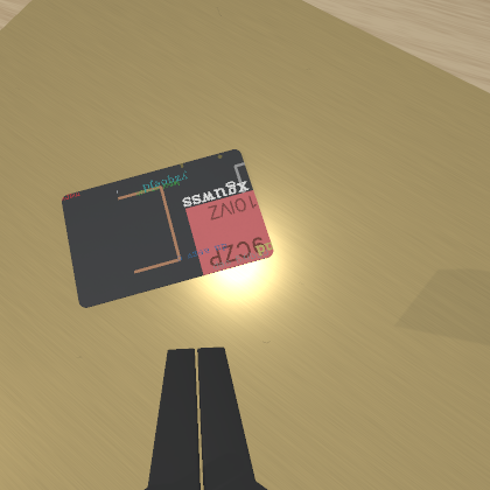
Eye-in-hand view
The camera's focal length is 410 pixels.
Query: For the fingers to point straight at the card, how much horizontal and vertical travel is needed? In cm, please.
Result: left by 1.2 cm / up by 0.9 cm
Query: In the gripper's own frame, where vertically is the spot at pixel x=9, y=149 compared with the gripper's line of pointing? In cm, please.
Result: up by 3.8 cm
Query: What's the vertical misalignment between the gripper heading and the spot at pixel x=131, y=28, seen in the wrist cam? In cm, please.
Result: up by 9.5 cm
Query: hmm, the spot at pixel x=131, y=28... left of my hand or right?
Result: left
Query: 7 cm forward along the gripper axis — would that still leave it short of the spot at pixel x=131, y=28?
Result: yes
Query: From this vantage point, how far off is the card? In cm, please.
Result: 18.1 cm
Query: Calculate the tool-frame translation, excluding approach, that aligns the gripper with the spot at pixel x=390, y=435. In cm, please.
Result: right by 7.2 cm / down by 5.1 cm
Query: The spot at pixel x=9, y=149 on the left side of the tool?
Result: yes
